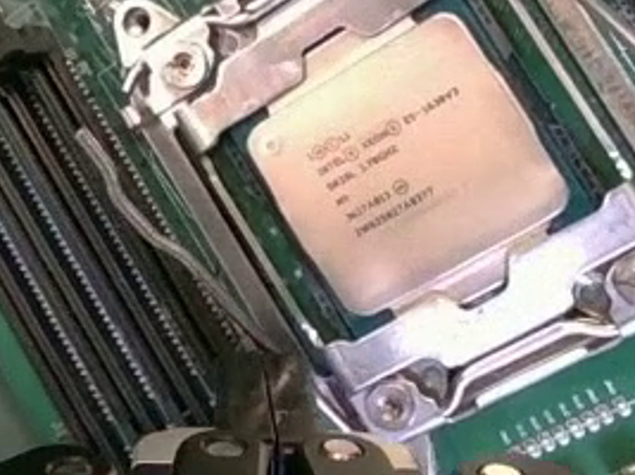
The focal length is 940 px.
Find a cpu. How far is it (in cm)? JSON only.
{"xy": [412, 160], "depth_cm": 15.5}
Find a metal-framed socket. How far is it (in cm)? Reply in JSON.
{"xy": [215, 58], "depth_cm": 16.6}
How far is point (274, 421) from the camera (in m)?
0.128
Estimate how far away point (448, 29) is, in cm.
15.3
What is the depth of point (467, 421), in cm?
16.4
